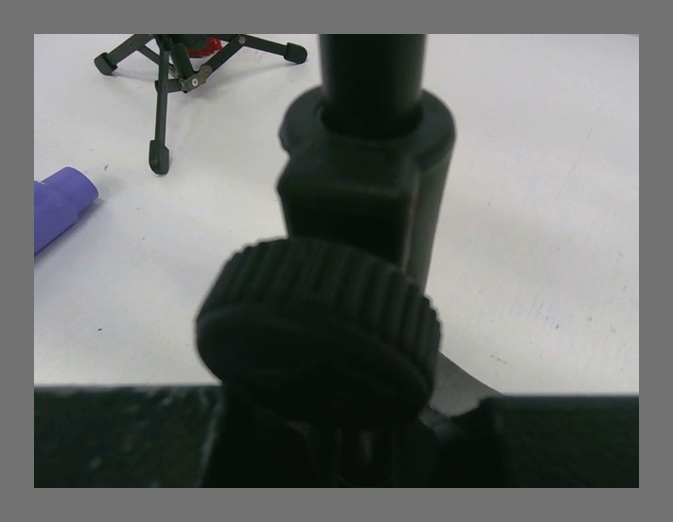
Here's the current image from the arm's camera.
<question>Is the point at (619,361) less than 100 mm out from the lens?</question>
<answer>Nope.</answer>
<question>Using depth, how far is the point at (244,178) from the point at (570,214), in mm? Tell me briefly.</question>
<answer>About 221 mm, straight-line.</answer>
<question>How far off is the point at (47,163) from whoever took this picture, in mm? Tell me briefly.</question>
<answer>Looks like 321 mm.</answer>
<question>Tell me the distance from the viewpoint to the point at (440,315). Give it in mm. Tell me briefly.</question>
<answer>Roughly 212 mm from the viewpoint.</answer>
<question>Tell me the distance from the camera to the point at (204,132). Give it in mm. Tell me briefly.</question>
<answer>About 336 mm.</answer>
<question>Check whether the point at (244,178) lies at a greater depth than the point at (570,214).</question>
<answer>Yep.</answer>
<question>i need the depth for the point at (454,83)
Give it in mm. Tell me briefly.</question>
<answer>Approximately 368 mm.</answer>
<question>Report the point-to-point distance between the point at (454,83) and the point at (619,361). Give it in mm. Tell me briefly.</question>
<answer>They're about 279 mm apart.</answer>
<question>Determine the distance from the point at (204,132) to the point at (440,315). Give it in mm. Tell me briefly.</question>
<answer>Looks like 240 mm.</answer>
